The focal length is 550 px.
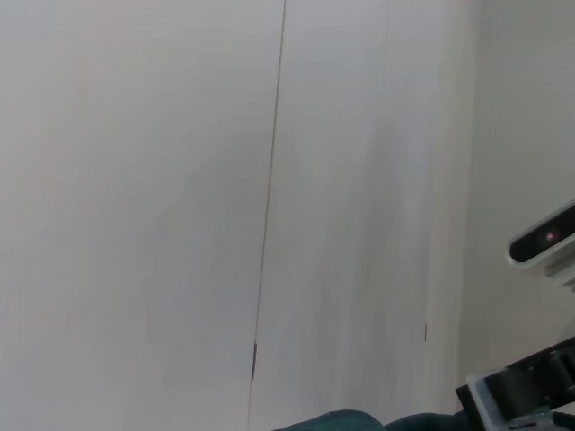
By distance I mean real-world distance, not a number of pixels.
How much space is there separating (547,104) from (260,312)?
1.275m

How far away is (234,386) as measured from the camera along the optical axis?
627 mm

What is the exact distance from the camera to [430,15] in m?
1.239

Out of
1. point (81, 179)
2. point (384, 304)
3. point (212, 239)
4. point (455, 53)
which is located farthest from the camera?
point (455, 53)

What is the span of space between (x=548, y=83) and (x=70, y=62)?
1.506 m

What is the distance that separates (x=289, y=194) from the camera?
2.360 feet

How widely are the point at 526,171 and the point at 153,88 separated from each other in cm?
135.5

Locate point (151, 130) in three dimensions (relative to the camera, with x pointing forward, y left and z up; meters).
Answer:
(0.498, 0.118, 0.080)

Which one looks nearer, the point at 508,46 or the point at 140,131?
the point at 140,131

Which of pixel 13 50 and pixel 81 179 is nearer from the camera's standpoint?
pixel 13 50

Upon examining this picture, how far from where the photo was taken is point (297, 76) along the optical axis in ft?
2.383

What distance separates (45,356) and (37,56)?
22.1 centimetres

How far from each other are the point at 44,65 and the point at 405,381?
99.1cm

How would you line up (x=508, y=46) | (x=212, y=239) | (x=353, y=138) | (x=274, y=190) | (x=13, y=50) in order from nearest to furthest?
(x=13, y=50) < (x=212, y=239) < (x=274, y=190) < (x=353, y=138) < (x=508, y=46)

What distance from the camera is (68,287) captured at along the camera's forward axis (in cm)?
42.7

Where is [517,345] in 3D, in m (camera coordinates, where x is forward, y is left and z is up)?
(1.527, -0.653, -0.352)

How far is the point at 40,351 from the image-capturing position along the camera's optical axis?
40.8cm

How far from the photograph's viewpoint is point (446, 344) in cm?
146.5

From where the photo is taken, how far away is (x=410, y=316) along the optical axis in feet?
3.859

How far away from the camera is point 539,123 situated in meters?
1.579

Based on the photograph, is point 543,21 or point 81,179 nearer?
point 81,179

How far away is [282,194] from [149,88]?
25.6 centimetres

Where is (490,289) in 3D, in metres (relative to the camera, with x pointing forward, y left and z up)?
(1.584, -0.599, -0.206)
